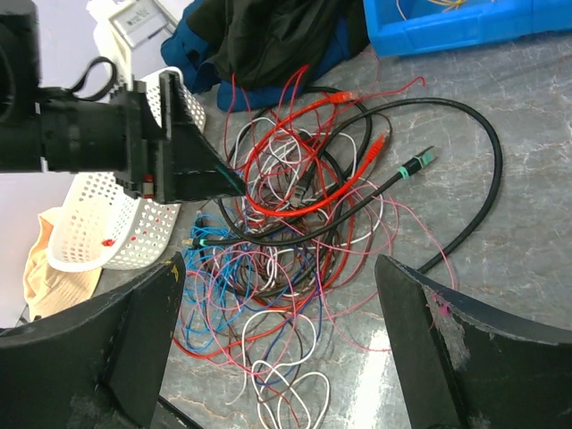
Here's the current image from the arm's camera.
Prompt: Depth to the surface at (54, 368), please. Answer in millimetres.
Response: Looks like 65 mm.

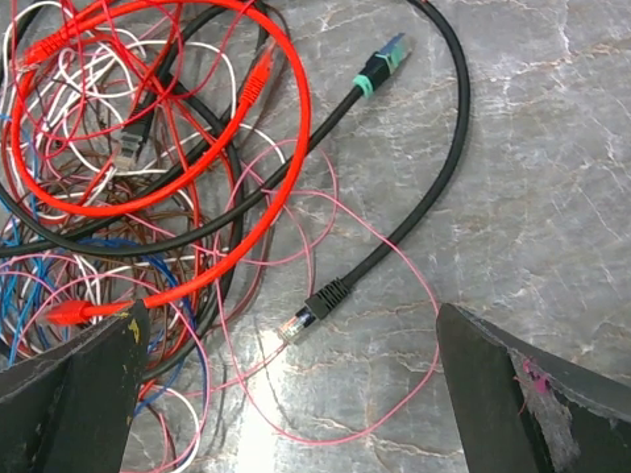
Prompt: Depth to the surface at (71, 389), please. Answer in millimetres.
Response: Looks like 97 mm.

